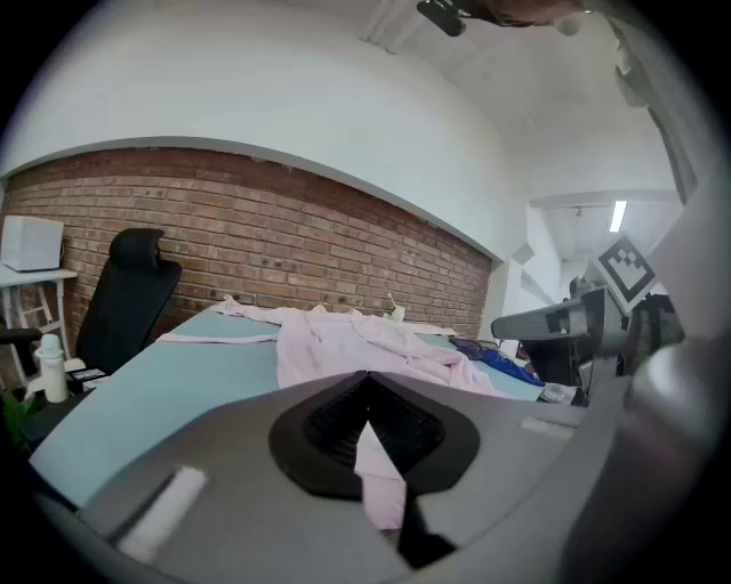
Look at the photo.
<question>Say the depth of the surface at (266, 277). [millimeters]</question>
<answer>About 719 mm.</answer>
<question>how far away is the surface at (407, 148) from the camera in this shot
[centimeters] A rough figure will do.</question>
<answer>78 cm.</answer>
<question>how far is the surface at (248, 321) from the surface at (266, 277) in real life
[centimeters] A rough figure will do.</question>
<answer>Looks like 27 cm.</answer>
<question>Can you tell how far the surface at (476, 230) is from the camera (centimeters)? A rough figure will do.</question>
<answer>I'd estimate 114 cm.</answer>
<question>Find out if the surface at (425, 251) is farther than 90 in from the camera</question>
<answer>No</answer>
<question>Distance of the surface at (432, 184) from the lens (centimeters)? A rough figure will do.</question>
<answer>Approximately 89 cm.</answer>
